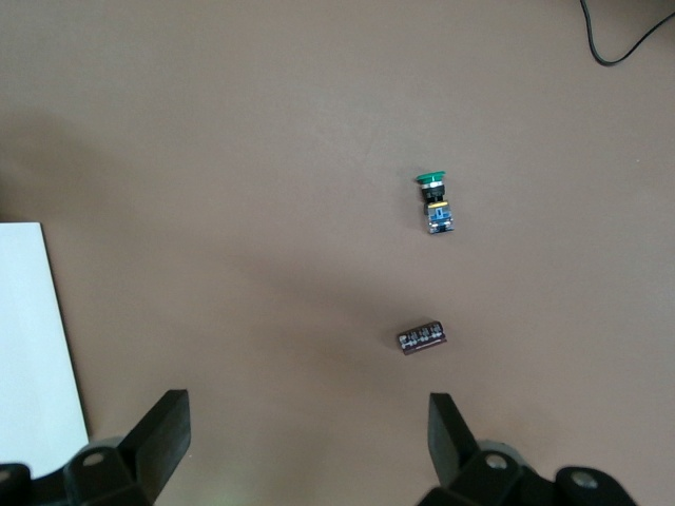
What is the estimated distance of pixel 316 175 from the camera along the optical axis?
1.830 feet

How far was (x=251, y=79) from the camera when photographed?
0.546 metres

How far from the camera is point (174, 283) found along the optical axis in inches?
23.23

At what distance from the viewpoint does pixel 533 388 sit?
0.582 metres

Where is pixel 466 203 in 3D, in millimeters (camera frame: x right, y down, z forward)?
(171, -69, 552)

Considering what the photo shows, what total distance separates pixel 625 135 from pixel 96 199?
729 millimetres

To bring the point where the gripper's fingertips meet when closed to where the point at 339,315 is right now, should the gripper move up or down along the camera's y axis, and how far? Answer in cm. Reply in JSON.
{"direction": "down", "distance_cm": 2.7}

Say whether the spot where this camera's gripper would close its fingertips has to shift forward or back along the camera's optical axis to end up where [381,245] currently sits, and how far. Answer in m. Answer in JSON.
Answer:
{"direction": "forward", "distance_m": 0.402}

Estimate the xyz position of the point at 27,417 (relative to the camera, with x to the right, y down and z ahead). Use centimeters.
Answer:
(-40.0, 20.9, 51.8)

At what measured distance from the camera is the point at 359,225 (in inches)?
22.19

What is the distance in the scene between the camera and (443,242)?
1.840ft

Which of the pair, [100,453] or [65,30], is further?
[65,30]

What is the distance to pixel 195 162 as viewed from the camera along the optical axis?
56.5cm

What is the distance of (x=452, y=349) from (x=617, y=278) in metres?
0.243

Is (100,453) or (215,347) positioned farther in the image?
(215,347)

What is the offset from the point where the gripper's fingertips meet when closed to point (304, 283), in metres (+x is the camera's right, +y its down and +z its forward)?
(-0.040, -0.020, 0.415)

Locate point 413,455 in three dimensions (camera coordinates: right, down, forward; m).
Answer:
(0.110, 0.301, 0.605)

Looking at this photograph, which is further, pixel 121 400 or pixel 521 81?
pixel 121 400

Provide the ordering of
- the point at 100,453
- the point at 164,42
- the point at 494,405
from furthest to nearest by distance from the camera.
the point at 494,405 → the point at 164,42 → the point at 100,453

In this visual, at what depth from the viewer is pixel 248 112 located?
55.2cm

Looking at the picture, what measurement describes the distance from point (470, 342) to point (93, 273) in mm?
557

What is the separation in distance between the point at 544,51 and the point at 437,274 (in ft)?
1.053

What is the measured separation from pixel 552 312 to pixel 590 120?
26.1 cm

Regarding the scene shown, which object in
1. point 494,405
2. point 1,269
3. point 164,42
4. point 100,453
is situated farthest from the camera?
point 494,405

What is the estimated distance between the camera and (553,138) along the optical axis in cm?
53.5

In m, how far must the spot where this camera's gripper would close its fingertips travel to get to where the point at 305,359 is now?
0.443

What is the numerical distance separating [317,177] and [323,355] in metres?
0.254
